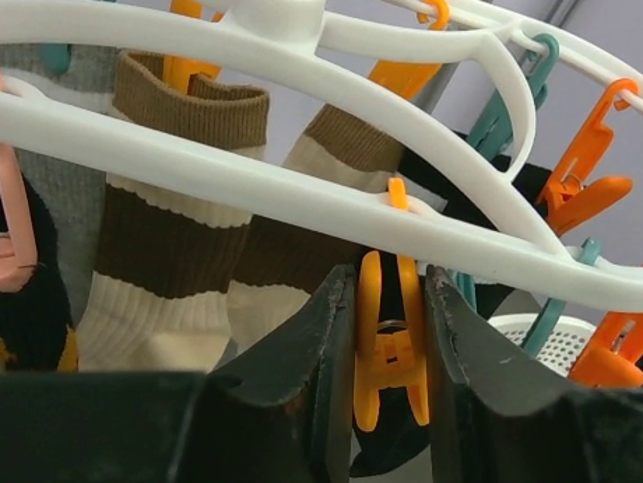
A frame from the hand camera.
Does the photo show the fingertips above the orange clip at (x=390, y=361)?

Yes.

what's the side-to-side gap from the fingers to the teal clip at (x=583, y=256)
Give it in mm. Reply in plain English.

The lateral shift required before the jaws line up with the teal clip at (x=583, y=256) is 46 millimetres to the right.

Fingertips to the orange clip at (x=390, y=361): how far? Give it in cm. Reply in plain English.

The orange clip at (x=390, y=361) is located 2.8 centimetres from the end effector's fingertips.

